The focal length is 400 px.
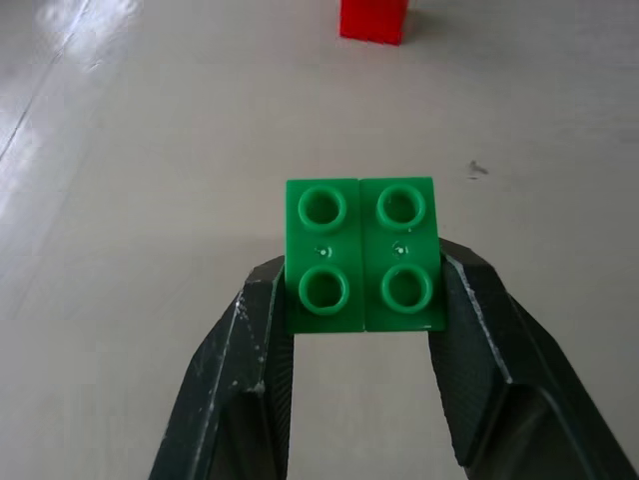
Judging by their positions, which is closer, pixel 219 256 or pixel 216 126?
pixel 219 256

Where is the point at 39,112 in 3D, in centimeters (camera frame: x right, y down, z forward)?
(-13.0, -6.0, 17.9)

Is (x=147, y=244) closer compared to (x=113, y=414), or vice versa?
(x=113, y=414)

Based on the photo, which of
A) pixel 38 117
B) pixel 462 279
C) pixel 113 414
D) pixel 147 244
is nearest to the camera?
pixel 462 279

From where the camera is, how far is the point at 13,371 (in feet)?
0.437

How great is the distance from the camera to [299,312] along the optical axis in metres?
0.082

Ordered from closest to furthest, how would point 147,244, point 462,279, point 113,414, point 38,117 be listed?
point 462,279 < point 113,414 < point 147,244 < point 38,117

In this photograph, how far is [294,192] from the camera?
8.6 centimetres

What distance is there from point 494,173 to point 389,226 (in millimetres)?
102

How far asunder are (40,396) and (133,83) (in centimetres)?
13.9

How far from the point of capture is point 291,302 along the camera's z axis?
0.082 meters

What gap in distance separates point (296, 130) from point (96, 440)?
13.7 cm

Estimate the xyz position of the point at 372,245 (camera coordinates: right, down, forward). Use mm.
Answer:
(11, 1, 83)

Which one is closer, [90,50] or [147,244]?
[147,244]

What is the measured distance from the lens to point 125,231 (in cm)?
15.4

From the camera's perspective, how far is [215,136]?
0.563 ft

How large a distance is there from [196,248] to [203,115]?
2.58 inches

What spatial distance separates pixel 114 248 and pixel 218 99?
8.1 centimetres

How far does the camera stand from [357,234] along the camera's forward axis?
0.084 meters

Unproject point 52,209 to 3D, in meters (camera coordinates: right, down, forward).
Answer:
(-0.109, -0.013, 0.159)

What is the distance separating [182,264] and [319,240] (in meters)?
0.082

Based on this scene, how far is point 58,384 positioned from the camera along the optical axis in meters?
0.131

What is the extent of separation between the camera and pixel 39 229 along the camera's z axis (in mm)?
155
